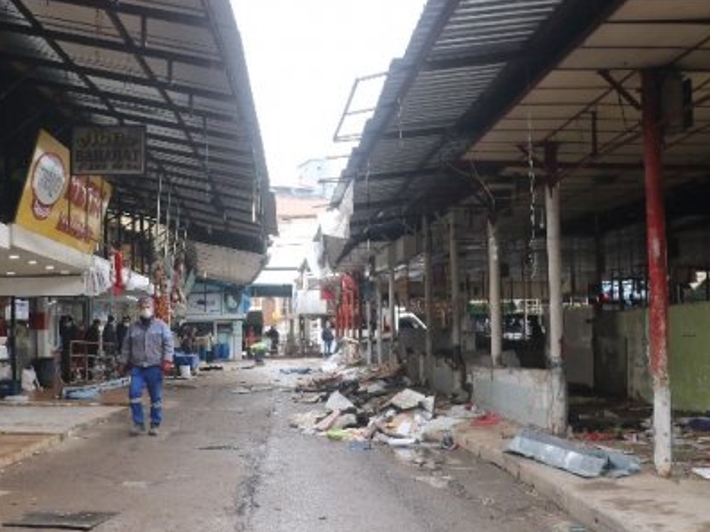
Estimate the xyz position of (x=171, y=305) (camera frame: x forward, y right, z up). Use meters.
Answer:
(29.50, -6.10, -1.31)

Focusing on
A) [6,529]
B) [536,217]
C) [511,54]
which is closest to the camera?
[6,529]

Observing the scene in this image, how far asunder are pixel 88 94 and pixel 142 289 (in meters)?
10.5

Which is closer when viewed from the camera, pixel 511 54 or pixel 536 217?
pixel 511 54

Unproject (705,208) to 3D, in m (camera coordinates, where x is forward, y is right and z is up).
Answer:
(18.10, 6.81, 1.11)

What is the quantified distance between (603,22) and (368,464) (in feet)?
19.7

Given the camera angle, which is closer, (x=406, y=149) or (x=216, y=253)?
(x=406, y=149)

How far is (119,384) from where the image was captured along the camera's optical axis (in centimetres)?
2512

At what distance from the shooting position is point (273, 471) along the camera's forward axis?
10.6m

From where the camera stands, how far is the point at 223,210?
79.9ft

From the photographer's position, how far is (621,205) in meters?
20.0

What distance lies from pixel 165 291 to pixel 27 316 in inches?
253

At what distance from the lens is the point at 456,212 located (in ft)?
61.1

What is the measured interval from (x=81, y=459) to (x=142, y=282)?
44.5ft

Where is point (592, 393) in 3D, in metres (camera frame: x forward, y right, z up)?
(19.40, 5.02, -2.71)

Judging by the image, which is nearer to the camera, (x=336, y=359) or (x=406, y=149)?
(x=406, y=149)

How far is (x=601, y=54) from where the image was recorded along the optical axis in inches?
351

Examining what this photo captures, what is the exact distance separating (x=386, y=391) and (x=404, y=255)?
16.3 feet

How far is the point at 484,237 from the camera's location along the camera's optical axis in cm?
2261

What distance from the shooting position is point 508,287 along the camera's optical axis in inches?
1186

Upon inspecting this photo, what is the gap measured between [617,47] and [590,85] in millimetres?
1381

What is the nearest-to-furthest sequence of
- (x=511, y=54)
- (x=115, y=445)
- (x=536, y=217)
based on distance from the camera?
(x=511, y=54), (x=115, y=445), (x=536, y=217)

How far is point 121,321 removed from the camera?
3025 centimetres
